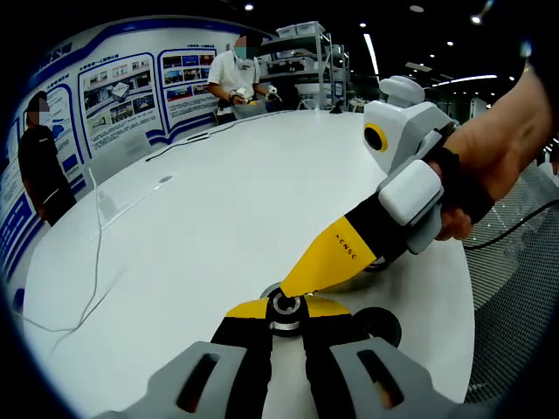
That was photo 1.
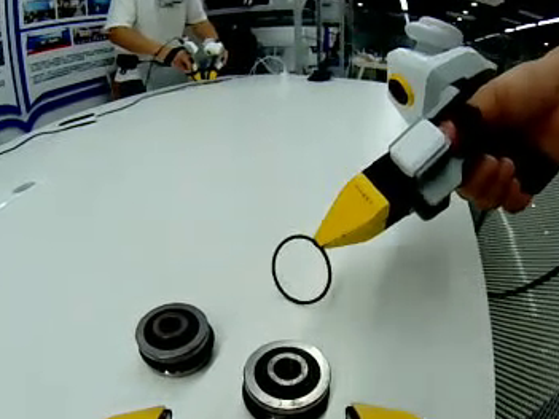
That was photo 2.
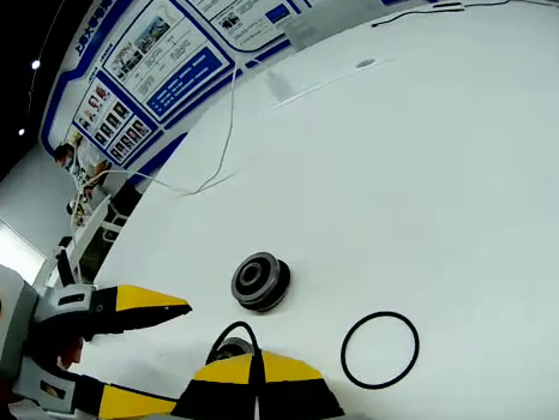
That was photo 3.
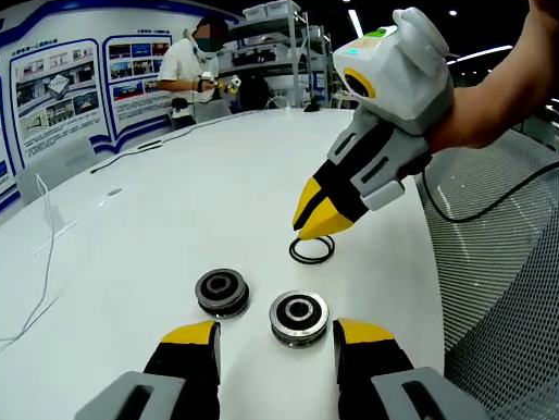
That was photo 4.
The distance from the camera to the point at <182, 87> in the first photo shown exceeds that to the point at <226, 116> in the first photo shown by 23 centimeters.
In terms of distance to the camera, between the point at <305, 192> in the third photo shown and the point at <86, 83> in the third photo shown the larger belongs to the point at <86, 83> in the third photo shown.
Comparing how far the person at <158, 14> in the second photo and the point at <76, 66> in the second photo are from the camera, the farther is the point at <76, 66> in the second photo.
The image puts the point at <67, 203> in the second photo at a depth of 36 centimeters.
